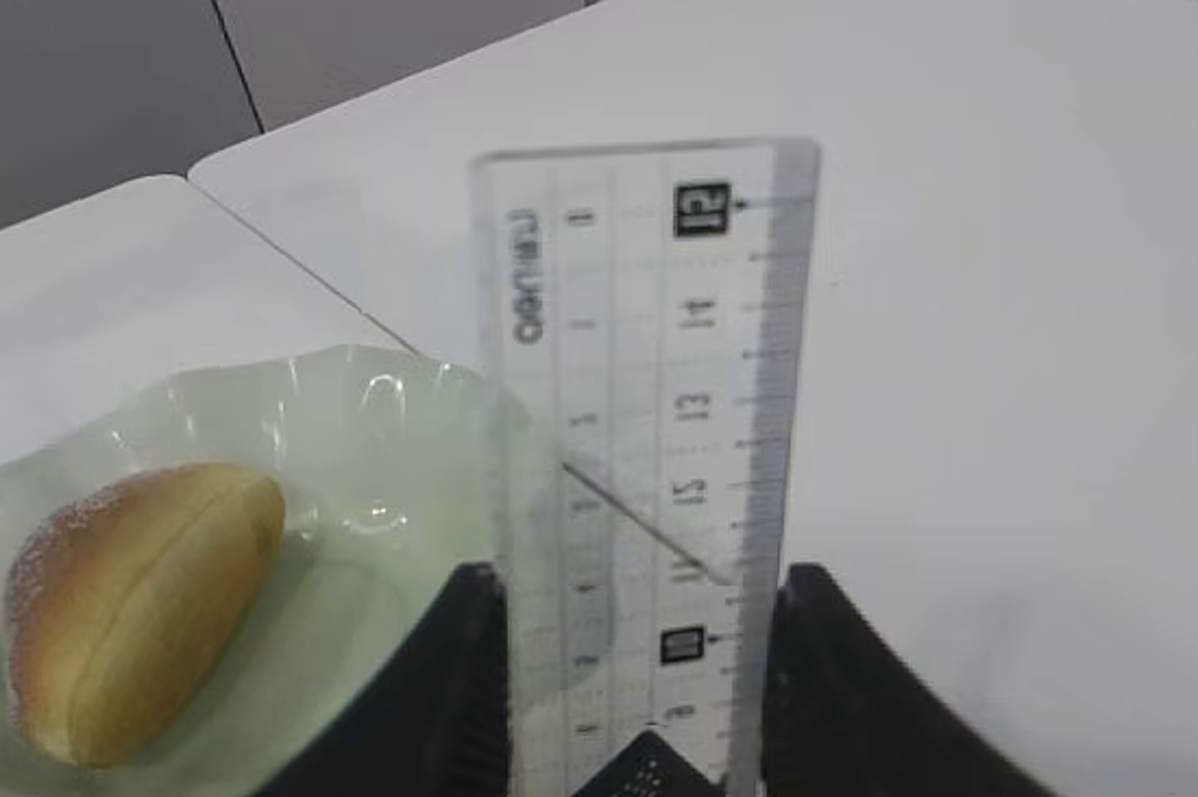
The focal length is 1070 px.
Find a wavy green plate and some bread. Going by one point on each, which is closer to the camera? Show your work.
Wavy green plate: pixel (377, 519), depth ≈ 40.9 cm
Bread: pixel (131, 606), depth ≈ 32.3 cm
Compare the depths: 32.3 < 40.9
Closer: bread
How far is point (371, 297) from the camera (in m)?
0.569
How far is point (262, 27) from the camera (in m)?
1.189
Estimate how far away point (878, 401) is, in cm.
43.6
